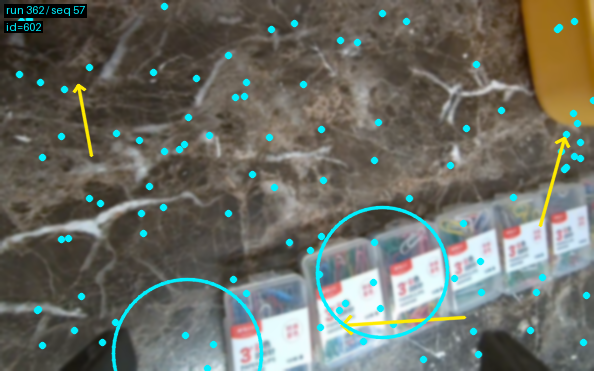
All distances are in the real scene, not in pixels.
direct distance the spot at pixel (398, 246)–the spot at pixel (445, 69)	14.0 centimetres
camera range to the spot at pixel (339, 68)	25.1 centimetres
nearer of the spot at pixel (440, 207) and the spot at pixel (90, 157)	the spot at pixel (90, 157)
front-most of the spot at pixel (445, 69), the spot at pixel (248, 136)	the spot at pixel (248, 136)
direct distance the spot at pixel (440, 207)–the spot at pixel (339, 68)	13.4 centimetres
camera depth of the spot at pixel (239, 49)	22.7 centimetres
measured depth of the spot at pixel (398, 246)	25.3 centimetres
